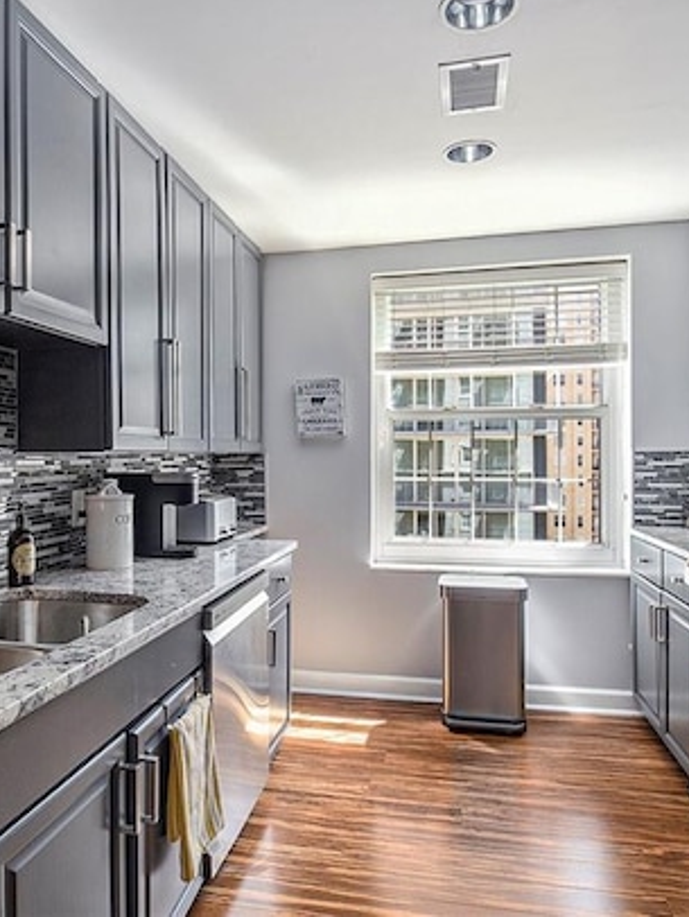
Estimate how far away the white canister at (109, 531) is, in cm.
238.7
